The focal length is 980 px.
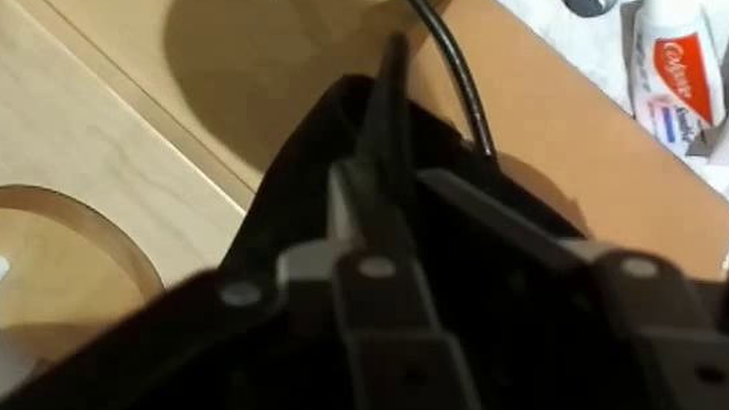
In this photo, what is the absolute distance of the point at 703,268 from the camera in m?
0.438

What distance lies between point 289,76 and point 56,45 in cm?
12.8

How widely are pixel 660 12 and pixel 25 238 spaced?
1.250 feet

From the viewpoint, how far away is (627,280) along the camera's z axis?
0.128 m

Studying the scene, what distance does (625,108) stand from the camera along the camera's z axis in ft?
1.438

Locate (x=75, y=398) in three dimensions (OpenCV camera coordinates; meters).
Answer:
(-0.030, 0.020, 0.099)

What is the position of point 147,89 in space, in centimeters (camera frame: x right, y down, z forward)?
(-11.8, -6.3, 51.8)

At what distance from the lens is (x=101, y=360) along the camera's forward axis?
106 mm

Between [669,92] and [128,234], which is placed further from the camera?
[128,234]

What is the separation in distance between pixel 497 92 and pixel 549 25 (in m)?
0.040

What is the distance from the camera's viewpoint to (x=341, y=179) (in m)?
0.162

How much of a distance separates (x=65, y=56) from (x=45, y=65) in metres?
0.016

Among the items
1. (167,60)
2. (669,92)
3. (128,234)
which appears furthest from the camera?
(128,234)

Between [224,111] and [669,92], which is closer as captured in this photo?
[669,92]

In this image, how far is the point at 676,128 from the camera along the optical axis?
431 mm

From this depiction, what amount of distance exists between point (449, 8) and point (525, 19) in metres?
0.038

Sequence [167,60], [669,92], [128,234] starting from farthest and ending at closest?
[128,234] > [167,60] > [669,92]

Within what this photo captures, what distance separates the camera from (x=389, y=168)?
16.6 cm

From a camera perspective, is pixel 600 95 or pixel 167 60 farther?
pixel 167 60

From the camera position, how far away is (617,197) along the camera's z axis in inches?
16.72

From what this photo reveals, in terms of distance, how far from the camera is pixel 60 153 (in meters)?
0.551

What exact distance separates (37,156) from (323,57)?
198mm

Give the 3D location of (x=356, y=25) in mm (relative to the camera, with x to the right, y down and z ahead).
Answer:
(-4, -84, 454)
